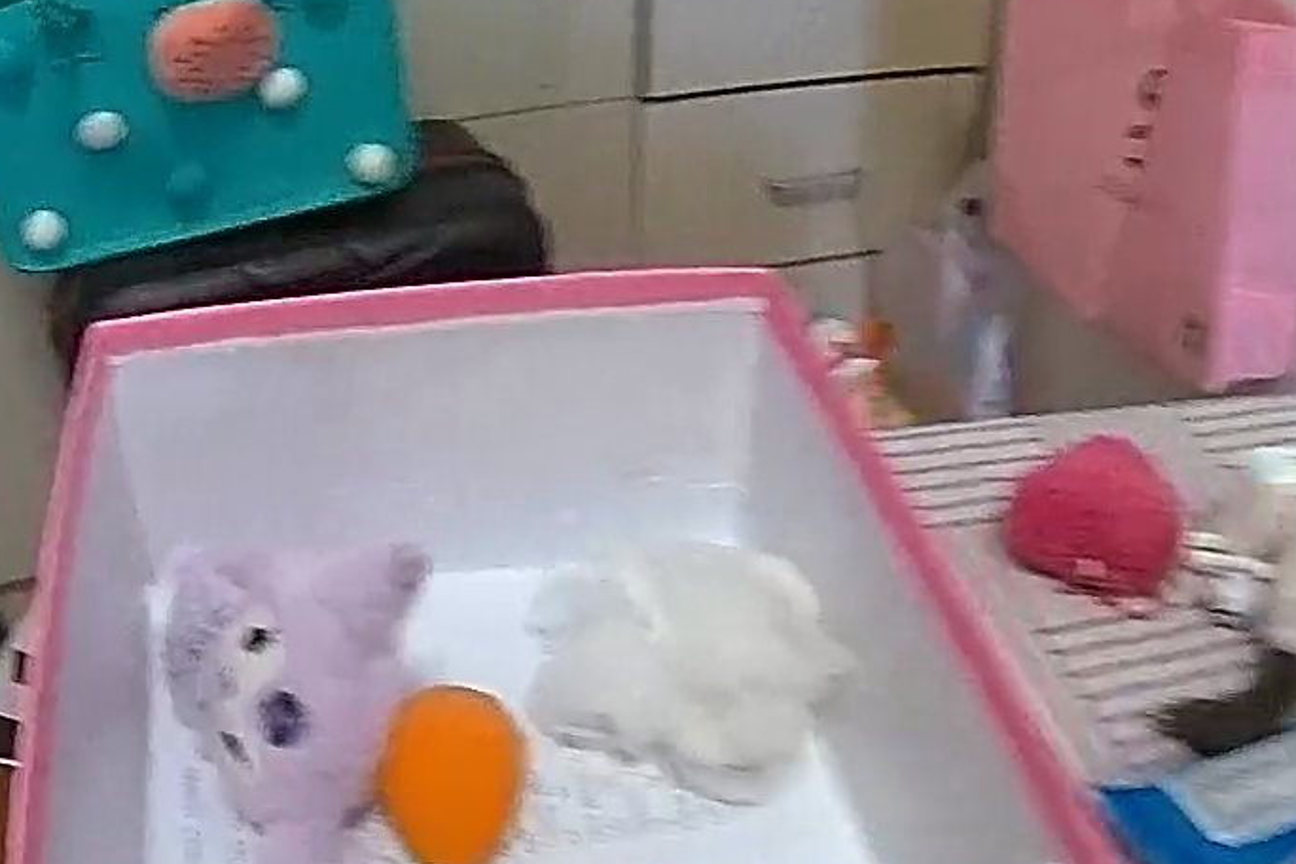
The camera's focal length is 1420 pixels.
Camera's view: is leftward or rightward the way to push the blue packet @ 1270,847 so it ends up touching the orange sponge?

leftward

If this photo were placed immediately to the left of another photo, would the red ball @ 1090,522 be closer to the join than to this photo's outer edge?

yes

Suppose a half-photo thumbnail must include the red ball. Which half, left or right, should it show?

right

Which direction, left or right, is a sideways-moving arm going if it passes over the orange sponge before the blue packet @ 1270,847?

right

